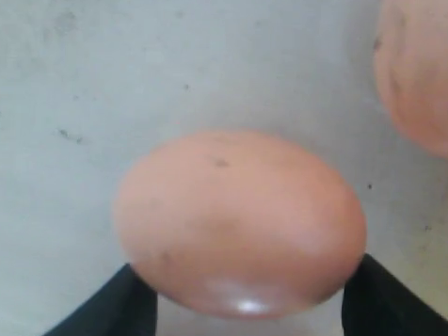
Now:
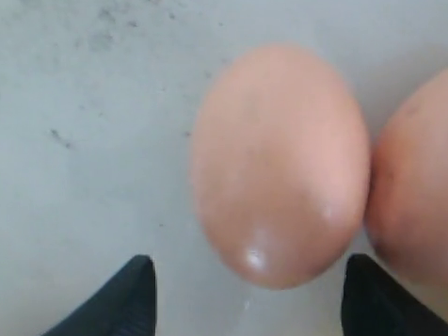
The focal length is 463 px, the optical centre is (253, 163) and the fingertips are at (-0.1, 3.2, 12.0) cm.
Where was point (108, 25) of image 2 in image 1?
[66, 3]
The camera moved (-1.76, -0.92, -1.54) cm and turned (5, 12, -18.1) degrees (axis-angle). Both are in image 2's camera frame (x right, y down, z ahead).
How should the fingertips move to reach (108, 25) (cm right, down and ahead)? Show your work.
Same point in image 1: (66, 3)
Lens distortion: small
With the camera's turn undone = (66, 3) rotated by (-5, -12, 18.1) degrees = (11, -36)
Shift in x = 11 - 108 = -97 px
Pixels from centre = 11 - 253 = -242 px
Depth = (focal length * move right - pixels from centre * move ahead) / shift = (463 * (-1.76) - (-242) * (-1.54)) / (-97) = (-814.88 - 372.68) / (-97) = -1187.56 / (-97) = 12.2 cm
Right of the camera = (x - centre x) * depth / focal length = (108 - 253) * 12.2 / 463 = -3.8 cm
Down from the camera = (y - centre y) * depth / focal length = (25 - 163) * 12.2 / 463 = -3.6 cm
Offset = (right, down, depth) - fingertips = (-3.8, -3.6, 12.2) - (-0.1, 3.2, 12.0) = (-3.7, -6.8, 0.2) cm
If I closed now, would that point be between the fingertips? no
